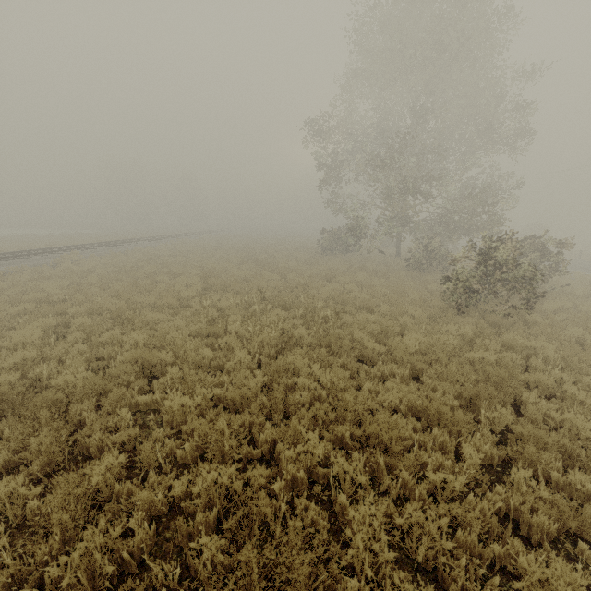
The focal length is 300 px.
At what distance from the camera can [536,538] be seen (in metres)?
3.14

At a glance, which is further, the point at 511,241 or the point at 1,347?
the point at 511,241

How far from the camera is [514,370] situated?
6742 mm

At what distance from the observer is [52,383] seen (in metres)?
5.65

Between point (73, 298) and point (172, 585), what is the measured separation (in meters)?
10.5

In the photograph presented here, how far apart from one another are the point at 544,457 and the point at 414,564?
2.64 m

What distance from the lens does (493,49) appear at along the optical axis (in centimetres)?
1703

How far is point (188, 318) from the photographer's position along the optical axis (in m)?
9.66

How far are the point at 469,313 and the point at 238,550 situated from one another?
1136 centimetres

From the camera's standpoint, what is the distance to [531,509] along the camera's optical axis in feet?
12.5

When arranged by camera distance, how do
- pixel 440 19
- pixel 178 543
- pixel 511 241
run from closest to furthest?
pixel 178 543
pixel 511 241
pixel 440 19

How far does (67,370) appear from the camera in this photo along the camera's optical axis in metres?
6.24

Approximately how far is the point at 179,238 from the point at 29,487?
113 feet

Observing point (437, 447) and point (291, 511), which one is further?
point (437, 447)

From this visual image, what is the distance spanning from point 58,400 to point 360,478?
5051 mm

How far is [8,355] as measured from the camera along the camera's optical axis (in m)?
6.93

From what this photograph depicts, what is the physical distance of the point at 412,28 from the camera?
18.7m

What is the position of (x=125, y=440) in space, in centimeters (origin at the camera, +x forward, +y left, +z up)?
(461, 266, -225)

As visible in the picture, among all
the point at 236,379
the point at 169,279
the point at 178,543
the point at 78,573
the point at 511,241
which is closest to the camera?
the point at 78,573

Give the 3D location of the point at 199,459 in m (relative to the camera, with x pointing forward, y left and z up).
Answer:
(4.23, 1.38, -2.34)

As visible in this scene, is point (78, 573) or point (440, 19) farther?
point (440, 19)
